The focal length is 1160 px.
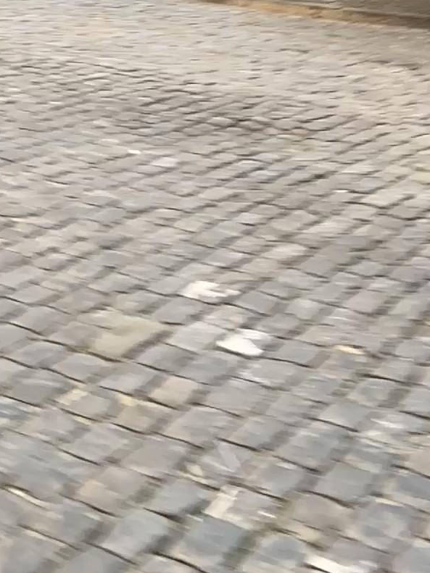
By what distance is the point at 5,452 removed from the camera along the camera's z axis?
2460 mm

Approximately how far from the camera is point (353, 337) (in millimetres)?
3156

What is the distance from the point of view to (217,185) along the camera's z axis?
436 centimetres

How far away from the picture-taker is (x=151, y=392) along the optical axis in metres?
2.77

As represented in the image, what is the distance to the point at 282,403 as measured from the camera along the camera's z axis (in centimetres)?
277

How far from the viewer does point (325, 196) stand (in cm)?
435

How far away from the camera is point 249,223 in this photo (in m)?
3.99
